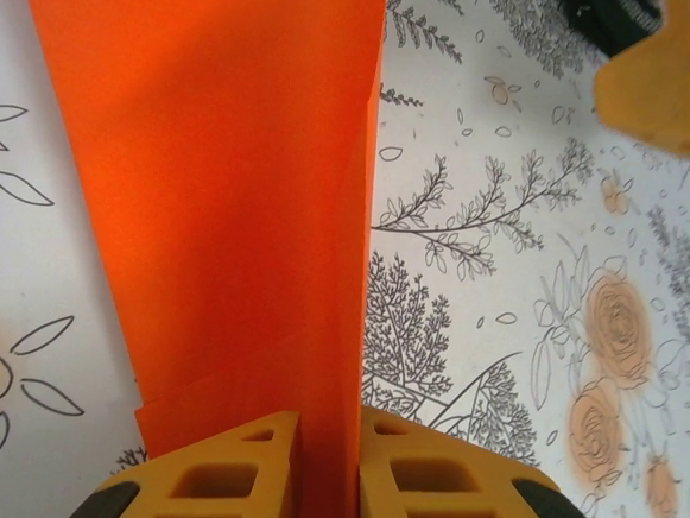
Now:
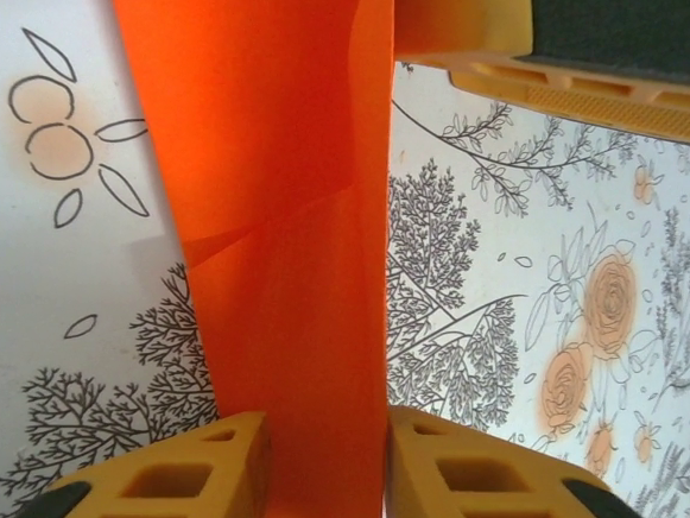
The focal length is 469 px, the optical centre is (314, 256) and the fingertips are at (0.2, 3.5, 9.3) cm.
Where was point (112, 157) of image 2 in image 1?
[33, 368]
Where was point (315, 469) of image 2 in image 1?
out of view
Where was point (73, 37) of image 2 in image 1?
out of view
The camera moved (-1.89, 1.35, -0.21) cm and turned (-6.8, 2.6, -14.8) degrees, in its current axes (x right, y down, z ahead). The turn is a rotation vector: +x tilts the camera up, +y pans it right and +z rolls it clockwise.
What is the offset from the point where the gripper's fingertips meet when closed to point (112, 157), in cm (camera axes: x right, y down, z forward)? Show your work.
Match in image 1: (33, 368)
Lens distortion: small
With the camera's turn undone = (33, 368) rotated by (6.8, -2.6, 14.8) degrees = (-6, 235)
Shift in x = -6 - 112 = -118 px
Pixels from centre = -6 - 314 = -320 px
Depth = (focal length × move right - pixels from centre × move ahead) / shift = (469 × (-1.89) - (-320) × (-0.21)) / (-118) = (-886.41 - 67.2) / (-118) = -953.61 / (-118) = 8.1 cm
Right of the camera = (x - centre x) × depth / focal length = (112 - 314) × 8.1 / 469 = -3.5 cm
Down from the camera = (y - centre y) × depth / focal length = (157 - 256) × 8.1 / 469 = -1.7 cm
Offset = (right, down, depth) - fingertips = (-3.5, -1.7, 8.1) - (0.2, 3.5, 9.3) = (-3.7, -5.2, -1.2) cm
Would the fingertips close on that exact spot? no
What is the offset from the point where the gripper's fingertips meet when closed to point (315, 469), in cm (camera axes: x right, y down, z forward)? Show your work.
Match in image 1: out of view, so can't triangulate
Estimated depth ≈ 9.1 cm
Right of the camera = (x - centre x) × depth / focal length = (315 - 314) × 9.1 / 469 = 0.0 cm
Down from the camera = (y - centre y) × depth / focal length = (469 - 256) × 9.1 / 469 = 4.1 cm
Offset = (right, down, depth) - fingertips = (0.0, 4.1, 9.1) - (0.2, 3.5, 9.3) = (-0.2, 0.6, -0.2) cm
Would the fingertips close on that exact spot? yes
